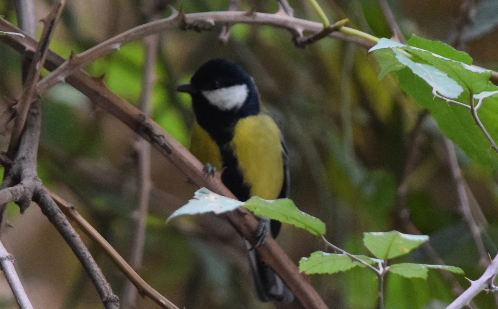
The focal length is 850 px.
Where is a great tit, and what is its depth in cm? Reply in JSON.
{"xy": [240, 150], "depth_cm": 41.7}
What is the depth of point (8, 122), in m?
0.275
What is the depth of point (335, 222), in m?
0.484
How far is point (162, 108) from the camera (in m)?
0.495
